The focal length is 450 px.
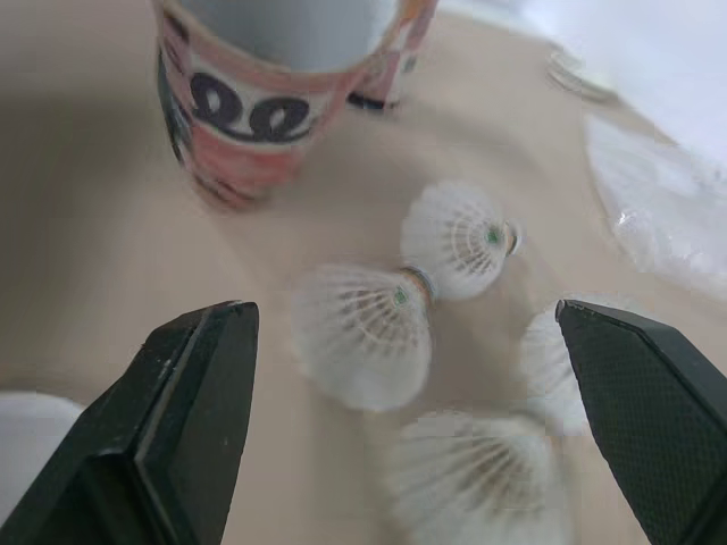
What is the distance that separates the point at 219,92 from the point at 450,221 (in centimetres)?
18.3

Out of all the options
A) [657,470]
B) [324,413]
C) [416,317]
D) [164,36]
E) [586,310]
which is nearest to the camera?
[657,470]

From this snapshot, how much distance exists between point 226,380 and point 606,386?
0.231 ft

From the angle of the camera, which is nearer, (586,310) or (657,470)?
(657,470)

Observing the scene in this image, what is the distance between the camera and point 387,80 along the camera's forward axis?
354mm

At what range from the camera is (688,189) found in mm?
458

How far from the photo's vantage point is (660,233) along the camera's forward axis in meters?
0.38

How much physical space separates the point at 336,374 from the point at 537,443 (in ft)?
0.30

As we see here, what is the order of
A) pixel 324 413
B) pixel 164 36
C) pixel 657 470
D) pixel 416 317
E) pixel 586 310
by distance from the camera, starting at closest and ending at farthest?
pixel 657 470 → pixel 586 310 → pixel 164 36 → pixel 324 413 → pixel 416 317

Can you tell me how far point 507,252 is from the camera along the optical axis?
0.940ft

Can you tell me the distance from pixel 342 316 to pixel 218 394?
0.14 meters

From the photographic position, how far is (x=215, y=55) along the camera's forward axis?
0.12m

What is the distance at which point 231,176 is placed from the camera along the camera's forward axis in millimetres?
196

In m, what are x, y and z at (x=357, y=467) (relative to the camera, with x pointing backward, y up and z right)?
(-0.164, -0.072, -0.003)

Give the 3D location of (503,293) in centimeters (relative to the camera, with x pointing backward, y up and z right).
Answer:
(-25.9, -1.1, 8.1)

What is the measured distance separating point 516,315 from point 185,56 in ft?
0.67

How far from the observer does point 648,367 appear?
0.07 metres

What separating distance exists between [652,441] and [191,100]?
15.8 cm

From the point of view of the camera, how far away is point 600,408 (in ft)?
0.28

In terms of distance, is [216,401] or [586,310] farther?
[586,310]

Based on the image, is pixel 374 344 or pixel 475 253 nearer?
pixel 374 344

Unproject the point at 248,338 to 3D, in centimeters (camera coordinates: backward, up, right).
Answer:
(-9.1, -1.3, -2.4)

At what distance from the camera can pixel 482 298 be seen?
251mm
